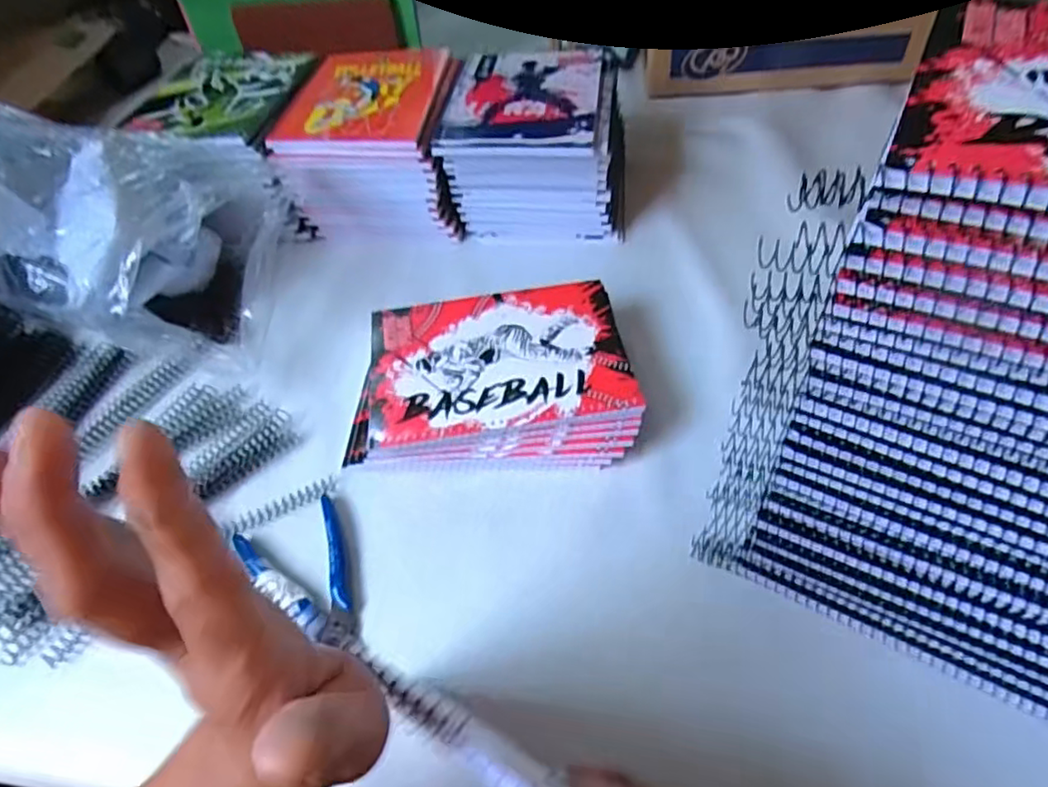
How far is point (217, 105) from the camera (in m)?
0.659
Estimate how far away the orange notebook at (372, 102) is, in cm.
65.9
